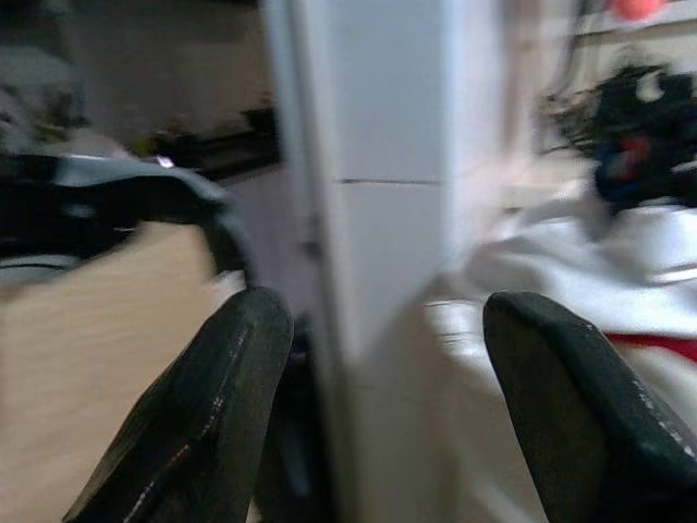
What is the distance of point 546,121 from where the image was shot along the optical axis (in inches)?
27.74

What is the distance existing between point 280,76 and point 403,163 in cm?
17.5

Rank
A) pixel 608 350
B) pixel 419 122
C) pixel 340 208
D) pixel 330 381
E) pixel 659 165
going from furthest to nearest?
pixel 330 381 → pixel 340 208 → pixel 419 122 → pixel 659 165 → pixel 608 350

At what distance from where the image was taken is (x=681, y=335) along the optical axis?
0.263 m

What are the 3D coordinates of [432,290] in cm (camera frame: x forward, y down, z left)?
(49.2, 2.6, -8.7)

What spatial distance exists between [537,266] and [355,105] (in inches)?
9.86

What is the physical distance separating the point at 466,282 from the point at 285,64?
0.313 meters

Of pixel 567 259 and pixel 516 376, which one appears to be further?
pixel 567 259

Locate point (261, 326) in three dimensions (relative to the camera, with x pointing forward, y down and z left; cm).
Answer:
(8.0, 1.1, 1.7)

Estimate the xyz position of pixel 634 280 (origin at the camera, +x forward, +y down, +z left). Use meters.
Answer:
(0.277, 0.008, -0.177)

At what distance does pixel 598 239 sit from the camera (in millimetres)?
318

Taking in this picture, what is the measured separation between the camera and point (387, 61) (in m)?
0.423

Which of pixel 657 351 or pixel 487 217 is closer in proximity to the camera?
pixel 657 351

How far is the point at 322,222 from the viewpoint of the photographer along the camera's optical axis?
52.6cm

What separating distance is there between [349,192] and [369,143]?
6.2cm

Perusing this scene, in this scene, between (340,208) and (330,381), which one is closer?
(340,208)

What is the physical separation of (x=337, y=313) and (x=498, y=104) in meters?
0.319

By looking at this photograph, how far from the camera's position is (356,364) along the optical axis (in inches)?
23.58

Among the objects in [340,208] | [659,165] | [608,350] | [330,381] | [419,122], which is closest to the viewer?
[608,350]

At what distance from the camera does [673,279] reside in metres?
0.266

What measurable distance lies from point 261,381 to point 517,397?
50 millimetres

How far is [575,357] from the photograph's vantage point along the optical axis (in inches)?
2.68

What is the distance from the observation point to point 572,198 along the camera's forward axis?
0.387 meters
